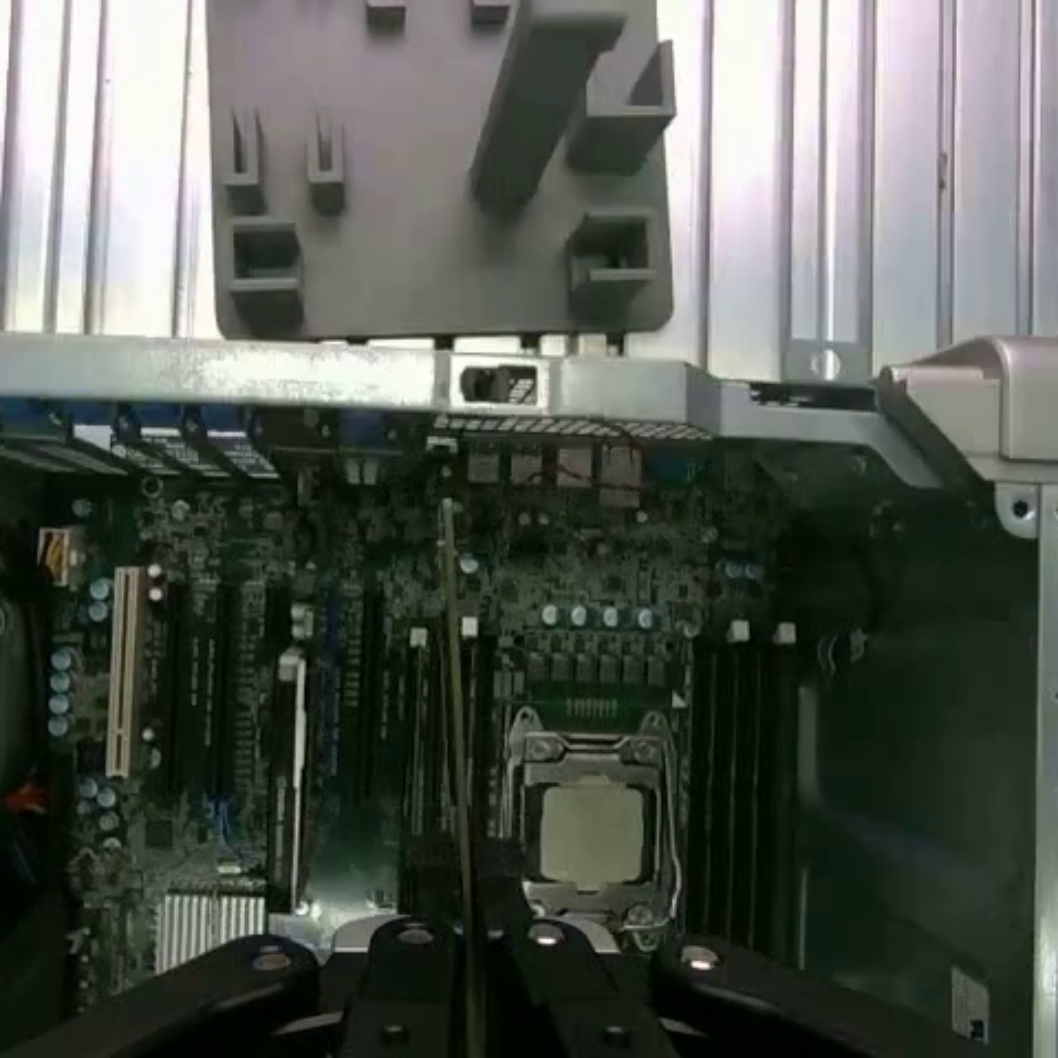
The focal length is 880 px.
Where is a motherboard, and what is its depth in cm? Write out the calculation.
Position in the image: (250, 693)
Edges: (51, 747), (693, 691)
Span in the image = √((693 - 51)² + (747 - 691)²) = 644 px
Physical span ≈ 27.4 cm
Depth = focal length × physical span / span in the image = 880 × 27.4 / 644 = 37.4 cm
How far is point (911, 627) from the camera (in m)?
0.307
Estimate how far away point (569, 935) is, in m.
0.118
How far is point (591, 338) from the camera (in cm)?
39.9
